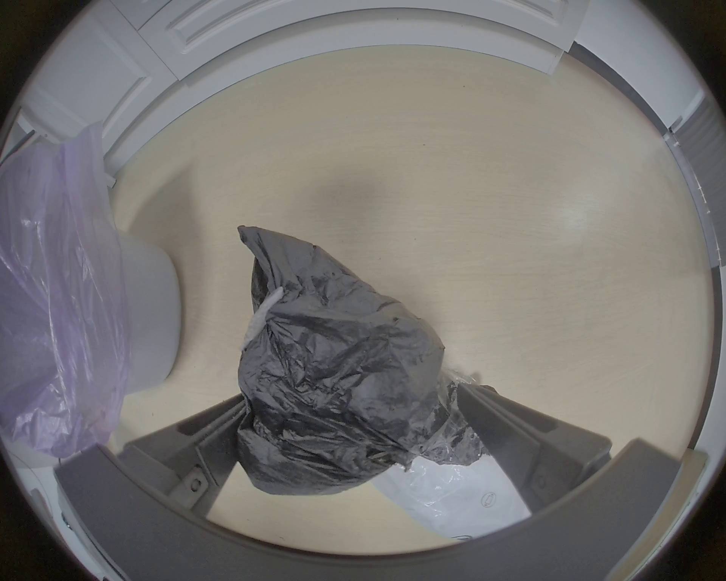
Which is at a greater distance from the camera, pixel column 484, row 362 or pixel column 192, row 288?
(A) pixel column 484, row 362 (B) pixel column 192, row 288
B
What distance is there between pixel column 380, row 122 and pixel column 409, row 126?
(A) 1.8 cm (B) 3.1 cm
B
I wonder if pixel column 494, row 367 is further away from the camera than pixel column 380, row 122.
(A) No (B) Yes
A
What's the distance to pixel column 516, row 318 from the camera position?
(A) 29.1 cm (B) 8.8 cm (C) 19.5 cm (D) 13.1 cm
D
What's the camera depth reading for pixel column 194, row 338?
(A) 10.4 cm (B) 25.6 cm (C) 16.3 cm (D) 40.3 cm
C
Tell me the distance between the camera and pixel column 409, row 126.
(A) 5.2 cm (B) 2.9 cm (C) 16.6 cm (D) 9.3 cm
C
